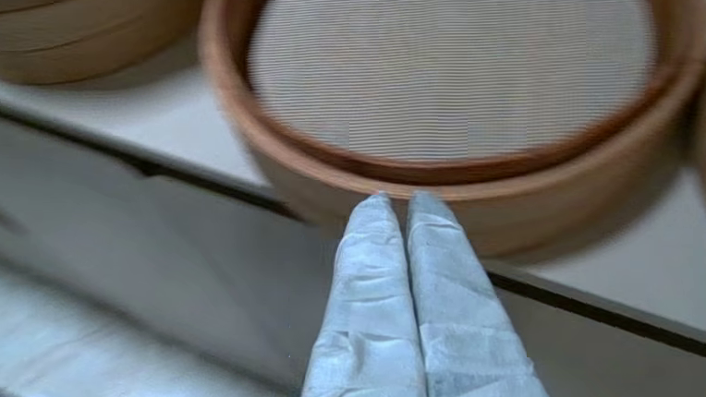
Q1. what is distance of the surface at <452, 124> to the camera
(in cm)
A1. 34.0 cm.

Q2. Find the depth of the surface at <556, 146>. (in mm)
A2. 267 mm.

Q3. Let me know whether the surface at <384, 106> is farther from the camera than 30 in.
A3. No.

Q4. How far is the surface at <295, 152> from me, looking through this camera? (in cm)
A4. 30.2 cm.

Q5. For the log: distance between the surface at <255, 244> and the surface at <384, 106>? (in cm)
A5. 20.2 cm.

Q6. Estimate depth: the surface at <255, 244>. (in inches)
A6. 19.7 in.

